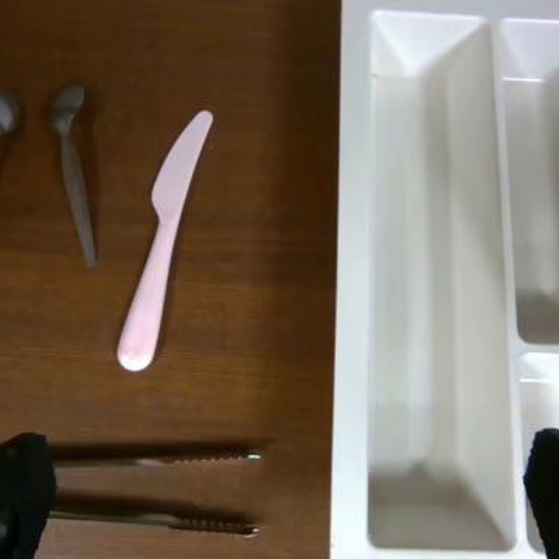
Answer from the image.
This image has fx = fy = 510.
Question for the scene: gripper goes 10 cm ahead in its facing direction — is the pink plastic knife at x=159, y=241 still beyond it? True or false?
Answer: True.
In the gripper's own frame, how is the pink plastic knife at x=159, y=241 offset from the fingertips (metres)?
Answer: Go 0.083 m to the left, 0.044 m down and 0.222 m forward.
